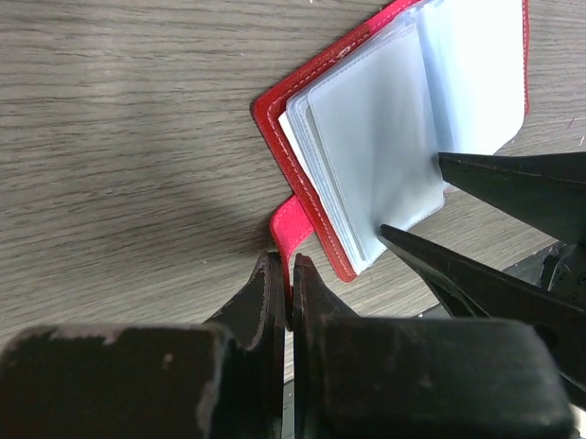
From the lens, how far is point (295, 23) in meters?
0.128

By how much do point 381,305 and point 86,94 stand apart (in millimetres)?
179

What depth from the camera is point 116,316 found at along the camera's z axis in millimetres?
129

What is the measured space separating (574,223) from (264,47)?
0.142 m

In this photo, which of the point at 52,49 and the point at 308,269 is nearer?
the point at 52,49

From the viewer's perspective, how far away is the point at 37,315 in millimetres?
114

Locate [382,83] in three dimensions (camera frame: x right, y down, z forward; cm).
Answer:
(3.6, -5.5, 14.9)

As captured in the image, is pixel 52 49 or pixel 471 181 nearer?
pixel 52 49

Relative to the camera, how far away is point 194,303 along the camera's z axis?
144 mm

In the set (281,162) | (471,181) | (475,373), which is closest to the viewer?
(475,373)

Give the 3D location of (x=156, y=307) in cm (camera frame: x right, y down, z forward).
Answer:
(-5.0, 3.2, 13.6)

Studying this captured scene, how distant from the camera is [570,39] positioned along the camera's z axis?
0.233 meters

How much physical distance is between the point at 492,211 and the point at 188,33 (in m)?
0.227

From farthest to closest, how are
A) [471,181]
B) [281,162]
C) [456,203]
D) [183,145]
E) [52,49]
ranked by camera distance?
[456,203] → [471,181] → [281,162] → [183,145] → [52,49]

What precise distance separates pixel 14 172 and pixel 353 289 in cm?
15.3

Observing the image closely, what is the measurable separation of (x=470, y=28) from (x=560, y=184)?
0.082m

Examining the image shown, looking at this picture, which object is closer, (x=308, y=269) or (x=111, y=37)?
(x=111, y=37)

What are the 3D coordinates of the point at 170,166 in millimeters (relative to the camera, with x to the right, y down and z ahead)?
(-40, -17, 121)

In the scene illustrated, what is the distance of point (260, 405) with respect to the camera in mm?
60

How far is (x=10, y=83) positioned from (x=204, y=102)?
5.1 centimetres

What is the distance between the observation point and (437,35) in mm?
157

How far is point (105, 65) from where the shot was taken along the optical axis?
0.102 metres

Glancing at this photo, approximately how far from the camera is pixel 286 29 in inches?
5.00
